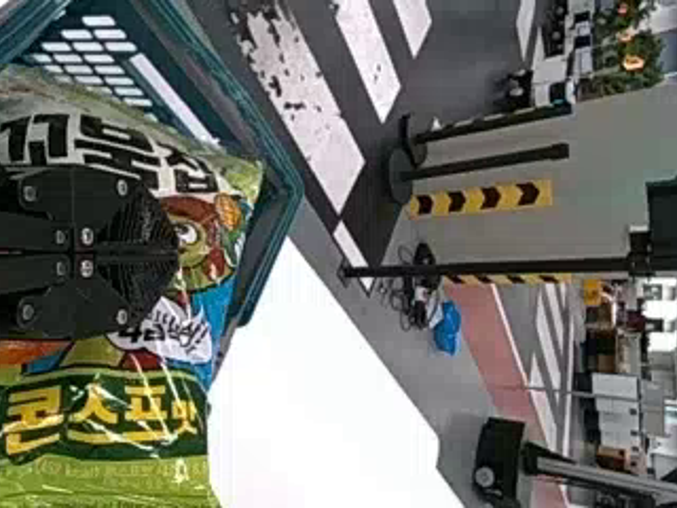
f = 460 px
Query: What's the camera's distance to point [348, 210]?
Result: approx. 219.1 centimetres
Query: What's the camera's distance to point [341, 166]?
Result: approx. 215.9 centimetres
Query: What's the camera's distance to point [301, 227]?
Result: approx. 187.0 centimetres
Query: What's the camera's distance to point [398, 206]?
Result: approx. 266.6 centimetres
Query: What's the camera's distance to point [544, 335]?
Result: approx. 675.4 centimetres
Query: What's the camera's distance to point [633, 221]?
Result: approx. 227.9 centimetres
